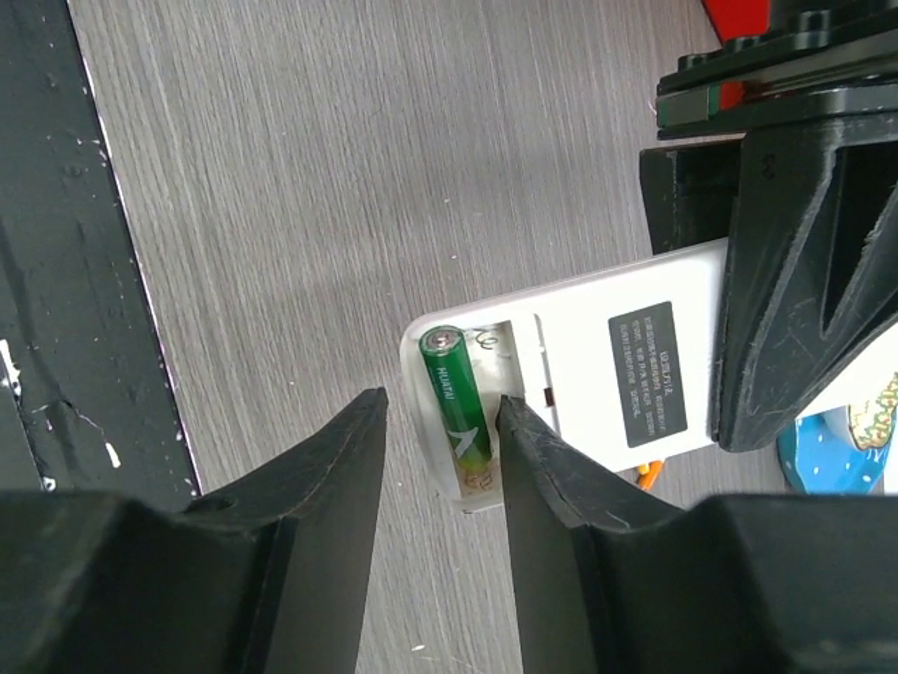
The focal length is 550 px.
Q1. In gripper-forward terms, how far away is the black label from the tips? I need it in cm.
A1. 0.5cm

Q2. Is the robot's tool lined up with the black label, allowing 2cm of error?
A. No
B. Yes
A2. A

